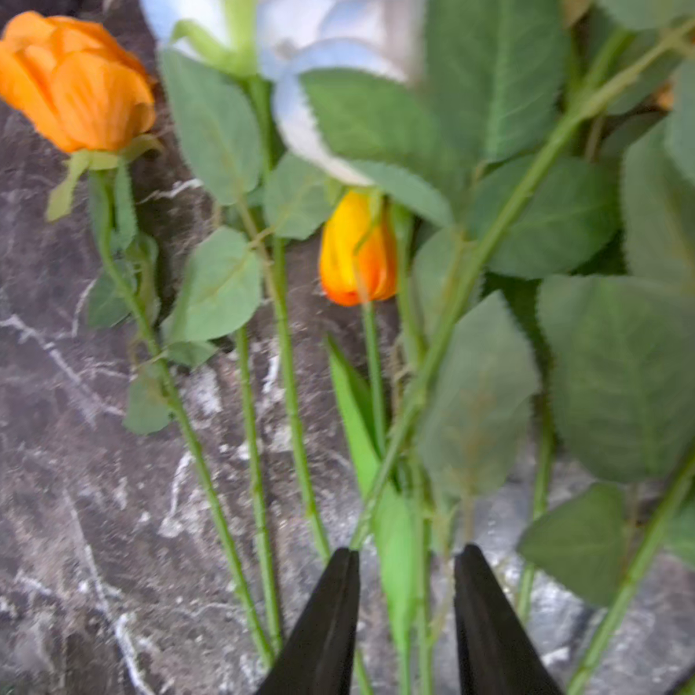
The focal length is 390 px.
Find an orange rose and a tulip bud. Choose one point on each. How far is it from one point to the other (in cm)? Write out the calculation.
Orange rose: at (71, 84), depth ≈ 19.3 cm
Tulip bud: at (359, 252), depth ≈ 14.4 cm
Gap across the image ≈ 17.3 cm
Depth gap = 19.3 − 14.4 = 4.9 cm
Distance = √(gap across the image² + depth gap²) = √(17.3² + 4.9²) = 18.0 cm
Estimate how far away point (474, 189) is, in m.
0.118
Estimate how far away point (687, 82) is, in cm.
9.5
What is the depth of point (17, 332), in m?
0.289
